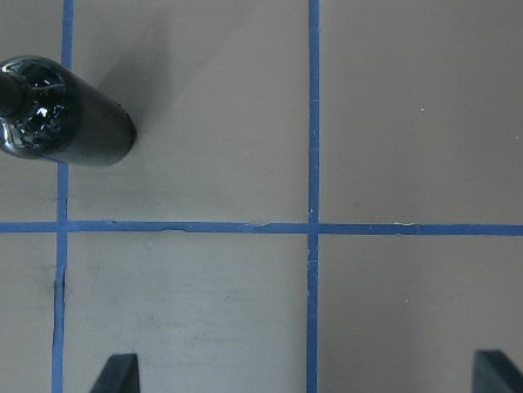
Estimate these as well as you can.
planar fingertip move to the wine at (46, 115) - left by 15.1 centimeters / up by 7.2 centimeters
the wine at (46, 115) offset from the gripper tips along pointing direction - 20.3 centimeters
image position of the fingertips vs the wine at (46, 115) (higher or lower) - lower
